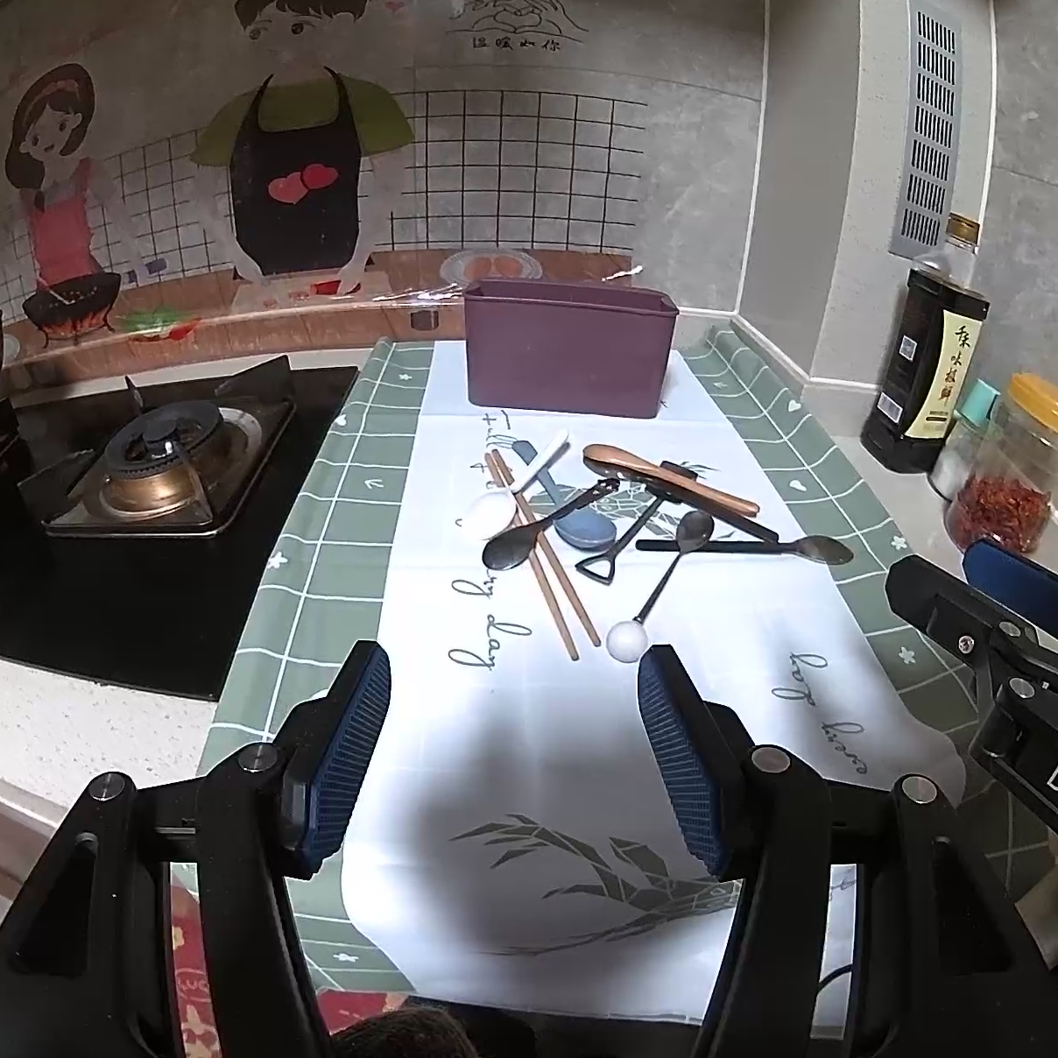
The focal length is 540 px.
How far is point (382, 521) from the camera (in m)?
0.366
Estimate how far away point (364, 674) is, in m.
0.102
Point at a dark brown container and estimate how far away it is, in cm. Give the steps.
Location: (565, 348)
Endpoints: (467, 339), (668, 354)
Apparent span = √((668 - 467)² + (354 - 339)²) = 202 px
Real span ≈ 18.0 cm
Depth = focal length · real span / apparent span = 540 · 18.0 / 202 = 48.1 cm
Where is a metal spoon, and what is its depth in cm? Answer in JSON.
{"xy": [629, 640], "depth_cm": 28.0}
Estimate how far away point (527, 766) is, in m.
0.227
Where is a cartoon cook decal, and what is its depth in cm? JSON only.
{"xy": [292, 143], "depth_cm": 47.2}
